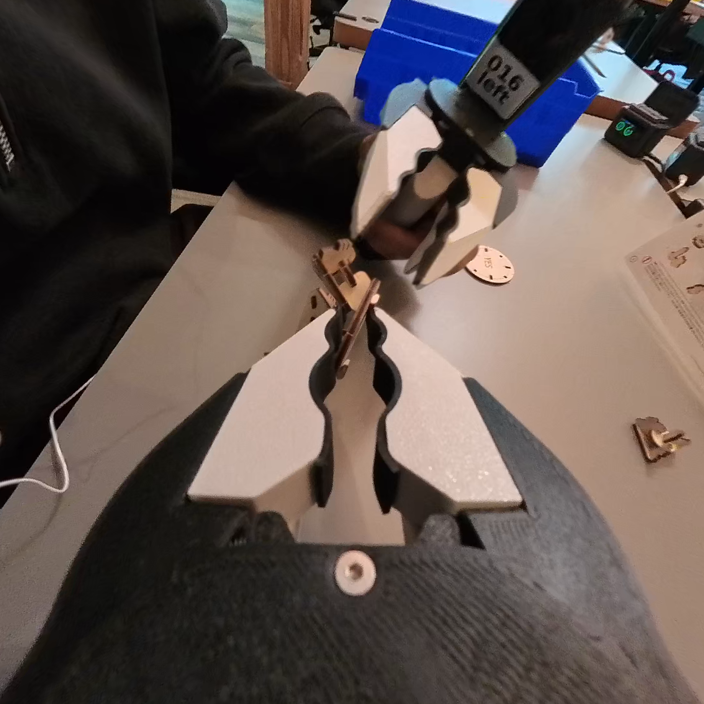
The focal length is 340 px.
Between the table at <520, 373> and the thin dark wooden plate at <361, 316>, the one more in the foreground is the thin dark wooden plate.
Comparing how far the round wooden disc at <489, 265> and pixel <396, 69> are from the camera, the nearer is the round wooden disc at <489, 265>.
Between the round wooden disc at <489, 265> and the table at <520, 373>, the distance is 12 centimeters.
